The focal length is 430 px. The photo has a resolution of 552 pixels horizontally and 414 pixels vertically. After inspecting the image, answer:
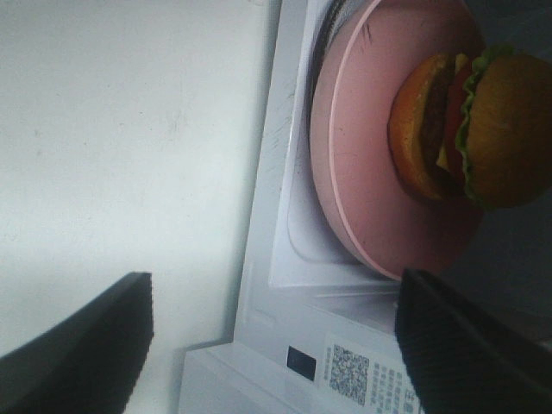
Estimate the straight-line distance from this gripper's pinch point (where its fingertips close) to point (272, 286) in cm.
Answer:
14.7

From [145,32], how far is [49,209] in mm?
113

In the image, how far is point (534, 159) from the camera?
25.5 cm

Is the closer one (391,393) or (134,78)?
(391,393)

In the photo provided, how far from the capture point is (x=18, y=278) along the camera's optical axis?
0.222 m

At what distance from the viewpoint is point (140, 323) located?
108mm

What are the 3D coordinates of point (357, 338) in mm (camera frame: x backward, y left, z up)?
(-212, -40, -72)

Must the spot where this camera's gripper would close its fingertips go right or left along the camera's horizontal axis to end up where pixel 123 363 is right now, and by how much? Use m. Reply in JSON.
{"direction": "left", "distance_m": 0.035}

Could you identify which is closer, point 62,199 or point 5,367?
point 5,367

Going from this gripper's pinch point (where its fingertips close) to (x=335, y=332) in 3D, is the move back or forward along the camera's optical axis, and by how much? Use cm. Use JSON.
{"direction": "forward", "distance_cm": 10.2}

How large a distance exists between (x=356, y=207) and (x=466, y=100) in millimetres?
93

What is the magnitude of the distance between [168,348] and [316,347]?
0.103m

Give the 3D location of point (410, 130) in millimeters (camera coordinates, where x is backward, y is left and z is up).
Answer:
(-291, -90, 40)

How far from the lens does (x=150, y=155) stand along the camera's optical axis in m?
0.260

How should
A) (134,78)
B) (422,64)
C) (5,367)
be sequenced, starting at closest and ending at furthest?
(5,367) < (134,78) < (422,64)

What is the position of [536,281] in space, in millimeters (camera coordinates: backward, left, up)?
(-417, -250, -87)

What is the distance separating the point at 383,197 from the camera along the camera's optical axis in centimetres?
30.9

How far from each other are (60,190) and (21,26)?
0.083 metres

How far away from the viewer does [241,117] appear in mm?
298

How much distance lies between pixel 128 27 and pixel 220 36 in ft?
0.199

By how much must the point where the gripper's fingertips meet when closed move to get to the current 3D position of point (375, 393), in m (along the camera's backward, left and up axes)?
(-0.078, -0.045, -0.061)

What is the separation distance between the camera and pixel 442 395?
96mm

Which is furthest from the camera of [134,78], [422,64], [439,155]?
[422,64]

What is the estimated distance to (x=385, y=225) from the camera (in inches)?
12.15

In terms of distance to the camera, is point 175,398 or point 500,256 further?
point 500,256

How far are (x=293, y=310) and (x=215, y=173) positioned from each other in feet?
0.340

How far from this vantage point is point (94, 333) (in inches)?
3.34
